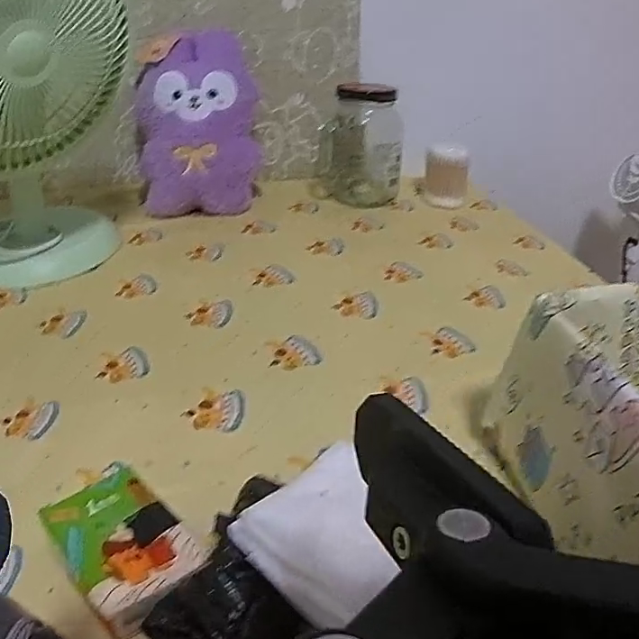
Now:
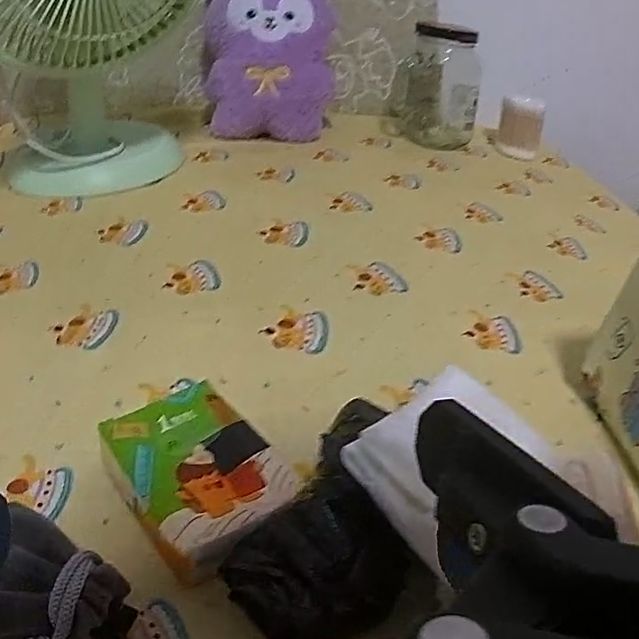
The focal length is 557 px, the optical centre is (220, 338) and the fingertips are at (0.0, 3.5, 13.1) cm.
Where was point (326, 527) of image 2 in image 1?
[222, 591]
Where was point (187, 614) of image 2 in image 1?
out of view
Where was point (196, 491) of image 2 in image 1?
[119, 563]
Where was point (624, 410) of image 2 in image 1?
[521, 459]
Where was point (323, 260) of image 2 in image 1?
[243, 338]
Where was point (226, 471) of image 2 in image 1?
[144, 545]
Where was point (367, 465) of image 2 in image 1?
[248, 540]
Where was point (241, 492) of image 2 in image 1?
[155, 562]
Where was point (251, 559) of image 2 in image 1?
[165, 618]
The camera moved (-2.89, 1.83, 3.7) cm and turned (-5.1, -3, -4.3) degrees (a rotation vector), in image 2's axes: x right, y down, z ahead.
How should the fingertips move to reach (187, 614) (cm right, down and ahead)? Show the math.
In image 1: out of view, so can't triangulate
Depth by eye ≈ 17.4 cm
Right of the camera ≈ -1.1 cm
Down from the camera ≈ 9.5 cm
Offset = (right, down, depth) − fingertips = (-1.1, 9.5, 17.4) − (0.0, 3.5, 13.1) = (-1.1, 6.0, 4.3) cm
If I closed now, would that point be between the fingertips? no
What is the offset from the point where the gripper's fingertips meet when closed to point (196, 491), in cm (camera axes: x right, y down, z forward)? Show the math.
In image 1: (119, 563)
Lens distortion: too large to triangulate
Depth by eye ≈ 18.9 cm
Right of the camera = (x − centre x) × depth / focal length = (196 − 220) × 18.9 / 557 = -0.8 cm
Down from the camera = (y − centre y) × depth / focal length = (491 − 338) × 18.9 / 557 = 5.2 cm
Offset = (right, down, depth) − fingertips = (-0.8, 5.2, 18.9) − (0.0, 3.5, 13.1) = (-0.8, 1.7, 5.8) cm
If I closed now, would that point be between the fingertips? no
